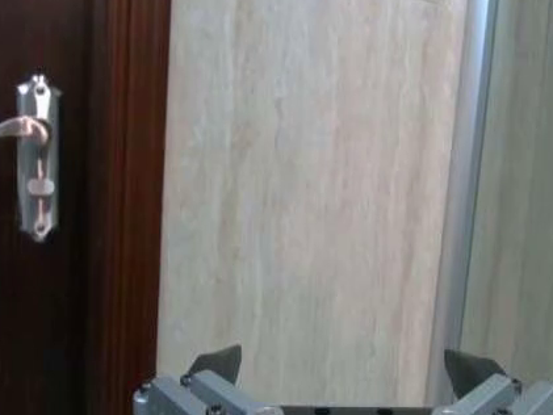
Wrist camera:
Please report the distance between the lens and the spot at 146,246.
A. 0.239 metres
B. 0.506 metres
B
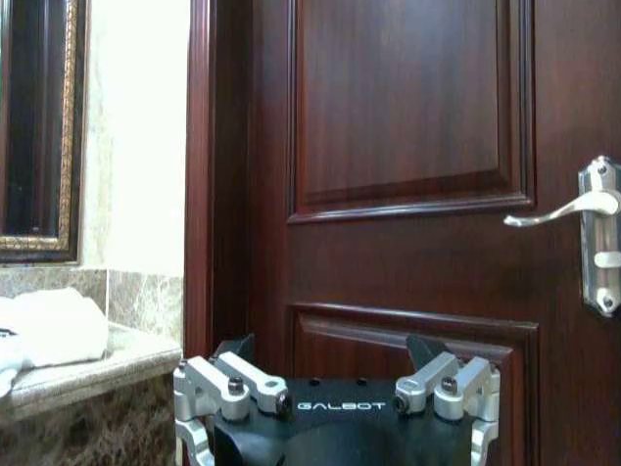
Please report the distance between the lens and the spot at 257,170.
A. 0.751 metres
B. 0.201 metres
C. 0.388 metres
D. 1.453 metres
A
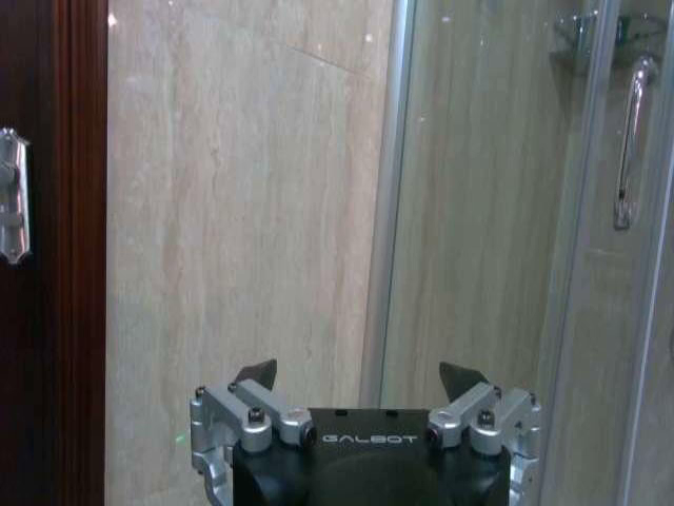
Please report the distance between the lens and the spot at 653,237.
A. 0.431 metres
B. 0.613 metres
A
